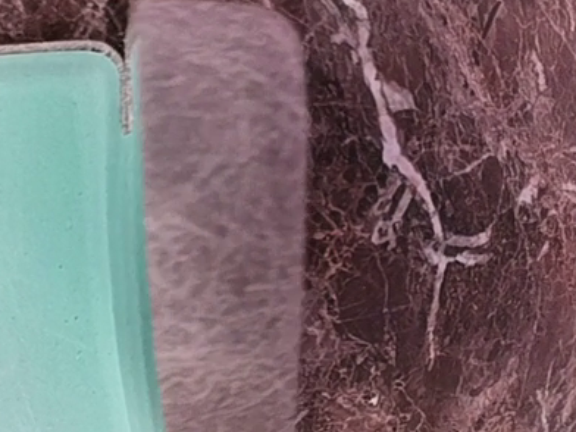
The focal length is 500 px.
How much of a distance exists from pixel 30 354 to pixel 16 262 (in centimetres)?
2.8

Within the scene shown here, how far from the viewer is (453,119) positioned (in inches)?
6.27

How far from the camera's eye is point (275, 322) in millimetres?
54

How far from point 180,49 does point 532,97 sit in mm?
167

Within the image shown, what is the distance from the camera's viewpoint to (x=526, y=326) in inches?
8.13

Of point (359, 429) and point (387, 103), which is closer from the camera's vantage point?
point (387, 103)

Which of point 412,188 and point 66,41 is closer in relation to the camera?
point 66,41

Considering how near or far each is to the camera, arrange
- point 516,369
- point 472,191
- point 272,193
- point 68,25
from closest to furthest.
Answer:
point 272,193
point 68,25
point 472,191
point 516,369

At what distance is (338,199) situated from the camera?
150mm

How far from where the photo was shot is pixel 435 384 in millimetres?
192

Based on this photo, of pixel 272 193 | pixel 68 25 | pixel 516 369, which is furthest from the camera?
pixel 516 369

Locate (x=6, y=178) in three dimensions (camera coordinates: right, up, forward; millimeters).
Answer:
(-68, 10, 110)

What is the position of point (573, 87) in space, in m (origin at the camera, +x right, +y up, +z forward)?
(0.118, 0.053, 0.181)

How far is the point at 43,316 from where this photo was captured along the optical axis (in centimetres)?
12.2

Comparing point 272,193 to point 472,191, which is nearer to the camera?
point 272,193

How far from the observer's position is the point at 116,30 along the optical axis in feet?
0.37

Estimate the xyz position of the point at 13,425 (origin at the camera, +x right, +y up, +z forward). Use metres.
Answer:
(-0.081, -0.062, 0.125)

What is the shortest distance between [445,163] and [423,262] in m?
0.04

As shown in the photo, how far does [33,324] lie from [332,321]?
0.09 metres

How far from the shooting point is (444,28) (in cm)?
14.9

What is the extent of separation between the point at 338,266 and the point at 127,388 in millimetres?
75

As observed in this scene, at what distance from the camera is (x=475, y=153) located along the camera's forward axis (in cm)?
16.7

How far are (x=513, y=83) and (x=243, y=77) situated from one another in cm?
15.2
